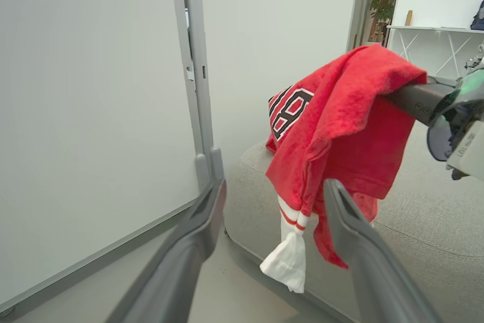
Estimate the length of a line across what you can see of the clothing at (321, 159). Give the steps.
Physical size ≈ 16.6 cm
Opposite edges: (289, 233), (374, 44)
Size in pixels = √((374 − 289)² + (233 − 44)²) = 207 px
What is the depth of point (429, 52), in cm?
332.8
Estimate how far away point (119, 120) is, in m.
0.58
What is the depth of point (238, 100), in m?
0.86
